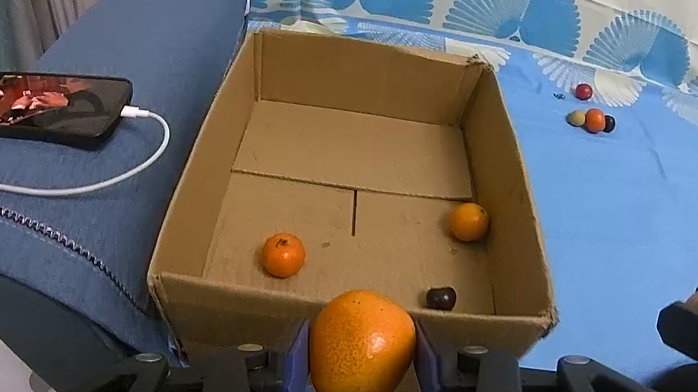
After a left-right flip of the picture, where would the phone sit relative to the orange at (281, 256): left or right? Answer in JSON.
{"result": "right"}
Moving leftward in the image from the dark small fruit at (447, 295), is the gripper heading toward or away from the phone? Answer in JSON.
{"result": "toward"}
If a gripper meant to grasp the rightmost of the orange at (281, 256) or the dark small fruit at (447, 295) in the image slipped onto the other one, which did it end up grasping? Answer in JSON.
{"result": "the orange"}
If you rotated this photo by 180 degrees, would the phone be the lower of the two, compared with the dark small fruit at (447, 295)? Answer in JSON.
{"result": "yes"}
